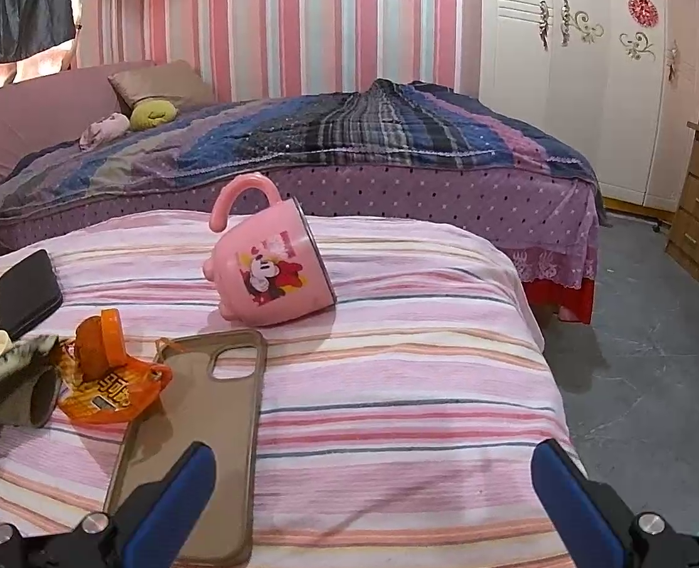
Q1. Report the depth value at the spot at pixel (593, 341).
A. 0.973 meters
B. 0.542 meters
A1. A

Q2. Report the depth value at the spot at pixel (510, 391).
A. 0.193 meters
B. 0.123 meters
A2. A

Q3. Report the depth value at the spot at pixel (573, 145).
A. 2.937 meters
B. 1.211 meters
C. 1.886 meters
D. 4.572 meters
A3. C

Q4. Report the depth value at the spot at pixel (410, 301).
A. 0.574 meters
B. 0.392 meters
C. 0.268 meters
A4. C

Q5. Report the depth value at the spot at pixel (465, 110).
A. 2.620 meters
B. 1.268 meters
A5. B

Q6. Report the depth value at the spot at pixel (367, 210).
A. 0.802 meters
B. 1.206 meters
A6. A

